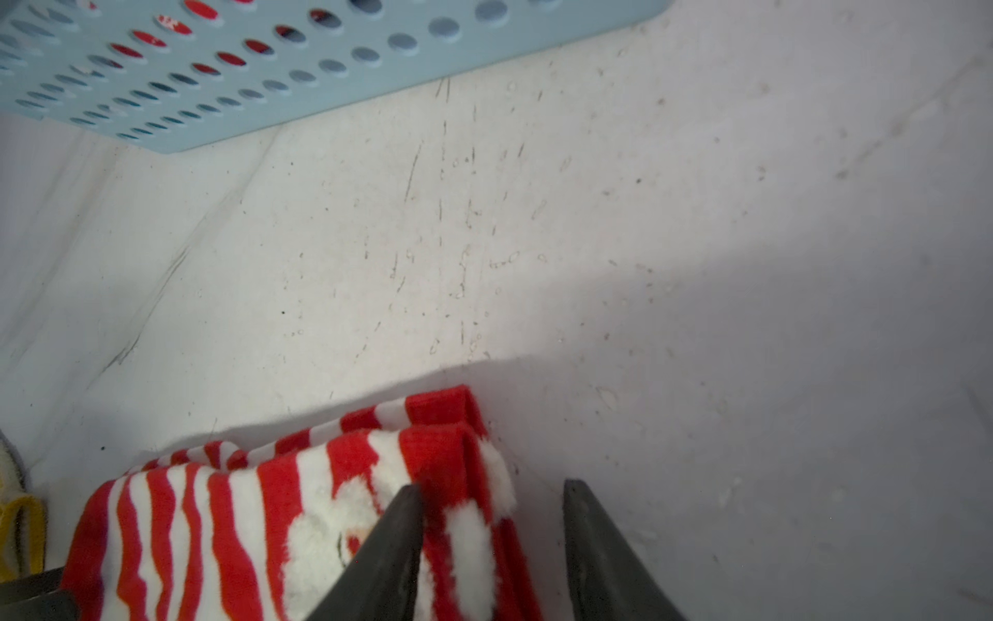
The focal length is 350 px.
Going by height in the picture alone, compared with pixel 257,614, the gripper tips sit higher.
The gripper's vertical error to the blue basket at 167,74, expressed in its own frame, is 10.2 centimeters up.
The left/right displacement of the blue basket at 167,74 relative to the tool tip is 12.6 centimeters to the left.
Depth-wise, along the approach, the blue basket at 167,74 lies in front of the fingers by 9.3 centimeters.
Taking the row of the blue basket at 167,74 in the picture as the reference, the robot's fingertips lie below it.
